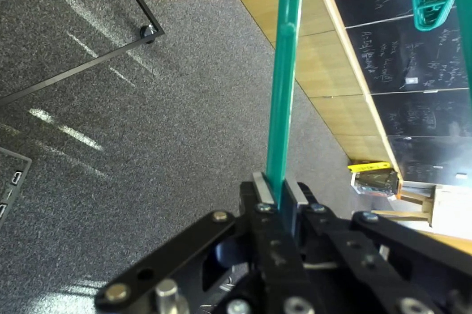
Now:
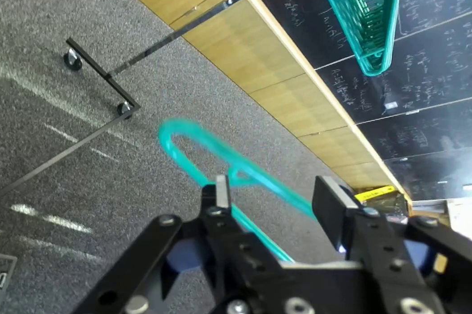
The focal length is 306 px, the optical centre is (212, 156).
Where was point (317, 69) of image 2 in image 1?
[348, 28]
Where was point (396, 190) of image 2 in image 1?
[391, 167]
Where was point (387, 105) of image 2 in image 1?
[407, 79]
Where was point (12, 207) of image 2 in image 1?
[30, 110]
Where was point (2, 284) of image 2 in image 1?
[17, 182]
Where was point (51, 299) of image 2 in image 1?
[59, 204]
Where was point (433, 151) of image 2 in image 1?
[439, 135]
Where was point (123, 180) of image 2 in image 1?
[137, 105]
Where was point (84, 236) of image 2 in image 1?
[95, 152]
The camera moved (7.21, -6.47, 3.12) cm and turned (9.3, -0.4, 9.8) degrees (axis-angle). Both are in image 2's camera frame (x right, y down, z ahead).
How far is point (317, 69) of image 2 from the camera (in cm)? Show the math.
Match in image 1: (348, 28)
Lens distortion: small
Corrected for the turn = (348, 28) rotated by (-9.3, 0.4, -9.8) degrees = (324, 63)
Disparity in x = 324 − 317 = 7 px, too small to triangulate
Estimated depth ≈ 270.1 cm
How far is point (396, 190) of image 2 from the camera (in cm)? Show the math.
Match in image 1: (391, 167)
Lens distortion: small
Corrected for the turn = (391, 167) rotated by (-9.3, 0.4, -9.8) degrees = (399, 186)
Disparity in y = 186 − 190 = -4 px, too small to triangulate
Estimated depth ≈ 529.5 cm
